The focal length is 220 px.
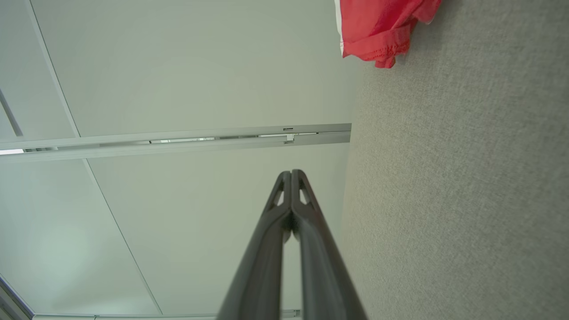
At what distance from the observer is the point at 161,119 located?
16.48 inches

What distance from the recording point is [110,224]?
0.517 m

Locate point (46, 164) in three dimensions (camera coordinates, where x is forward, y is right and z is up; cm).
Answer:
(44.4, -50.5, -1.1)

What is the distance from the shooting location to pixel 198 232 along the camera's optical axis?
0.533 metres

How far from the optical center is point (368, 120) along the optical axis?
0.858 feet

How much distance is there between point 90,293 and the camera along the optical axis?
0.612 metres

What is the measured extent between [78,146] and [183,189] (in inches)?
8.71

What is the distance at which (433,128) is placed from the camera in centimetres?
15.8

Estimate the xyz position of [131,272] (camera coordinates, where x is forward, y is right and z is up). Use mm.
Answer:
(584, -415, -309)

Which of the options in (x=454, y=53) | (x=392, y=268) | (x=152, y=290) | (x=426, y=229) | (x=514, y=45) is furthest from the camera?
(x=152, y=290)

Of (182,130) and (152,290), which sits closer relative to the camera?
(182,130)

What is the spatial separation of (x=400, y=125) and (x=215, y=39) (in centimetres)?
32.9

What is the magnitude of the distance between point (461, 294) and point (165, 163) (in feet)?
1.610

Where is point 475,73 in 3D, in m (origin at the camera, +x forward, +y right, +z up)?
(0.121, 0.109, 0.049)

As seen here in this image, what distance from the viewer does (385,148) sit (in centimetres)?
22.8

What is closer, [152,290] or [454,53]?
[454,53]

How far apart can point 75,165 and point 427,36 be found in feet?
2.058

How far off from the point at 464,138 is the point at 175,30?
0.421 metres

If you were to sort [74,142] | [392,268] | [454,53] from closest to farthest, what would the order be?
[454,53] → [392,268] → [74,142]

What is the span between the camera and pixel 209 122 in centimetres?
42.6

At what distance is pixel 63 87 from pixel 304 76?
0.441 metres

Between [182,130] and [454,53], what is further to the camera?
[182,130]

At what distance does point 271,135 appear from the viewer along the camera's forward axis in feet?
1.448
